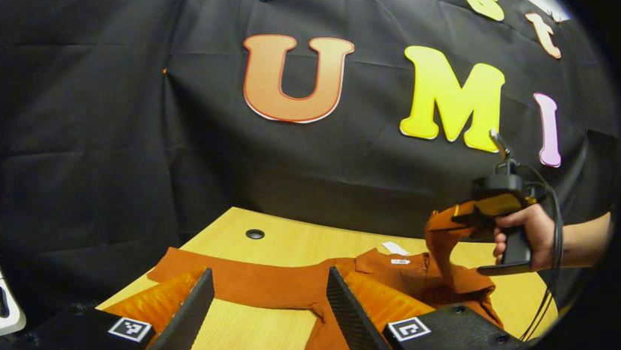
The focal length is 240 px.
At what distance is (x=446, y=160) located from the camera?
606mm

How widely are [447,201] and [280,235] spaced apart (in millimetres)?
508

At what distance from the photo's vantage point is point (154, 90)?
1.845ft

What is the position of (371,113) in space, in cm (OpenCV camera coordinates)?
(16.9, -18.6, 61.3)

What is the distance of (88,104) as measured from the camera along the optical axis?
0.398m

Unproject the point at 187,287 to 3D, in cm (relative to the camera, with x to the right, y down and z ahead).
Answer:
(-6.5, 7.1, 10.4)

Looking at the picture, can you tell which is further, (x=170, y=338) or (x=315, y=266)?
(x=315, y=266)

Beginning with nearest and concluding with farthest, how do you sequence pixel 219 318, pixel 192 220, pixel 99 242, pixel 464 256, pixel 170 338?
pixel 170 338, pixel 219 318, pixel 99 242, pixel 464 256, pixel 192 220

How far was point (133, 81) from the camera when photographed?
19.50 inches

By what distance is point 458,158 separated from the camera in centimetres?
60.0

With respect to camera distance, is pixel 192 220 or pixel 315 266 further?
pixel 192 220

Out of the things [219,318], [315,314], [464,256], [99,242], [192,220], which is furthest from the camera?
[192,220]

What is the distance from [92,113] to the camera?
0.415 metres

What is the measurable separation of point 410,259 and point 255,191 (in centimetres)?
52.0

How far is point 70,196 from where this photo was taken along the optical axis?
1.290ft

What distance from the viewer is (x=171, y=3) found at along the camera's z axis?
1.612ft

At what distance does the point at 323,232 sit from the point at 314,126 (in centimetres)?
34.6

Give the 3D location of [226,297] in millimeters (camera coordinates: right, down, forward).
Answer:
(-141, 250, 357)

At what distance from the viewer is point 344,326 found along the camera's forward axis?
0.100 m

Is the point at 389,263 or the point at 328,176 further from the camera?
the point at 328,176

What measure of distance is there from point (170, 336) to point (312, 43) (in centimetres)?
73.1

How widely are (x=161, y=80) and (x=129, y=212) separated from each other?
18.85 inches

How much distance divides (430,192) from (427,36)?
52.7cm
